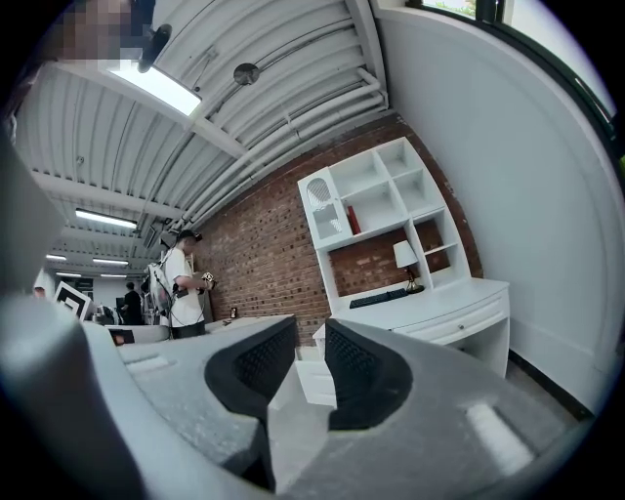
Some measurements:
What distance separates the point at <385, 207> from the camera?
115 cm
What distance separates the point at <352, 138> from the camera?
140 cm
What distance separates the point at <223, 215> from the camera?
221 cm
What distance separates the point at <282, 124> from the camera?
149 cm
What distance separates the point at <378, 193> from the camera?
112 cm
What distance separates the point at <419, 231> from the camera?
106 cm
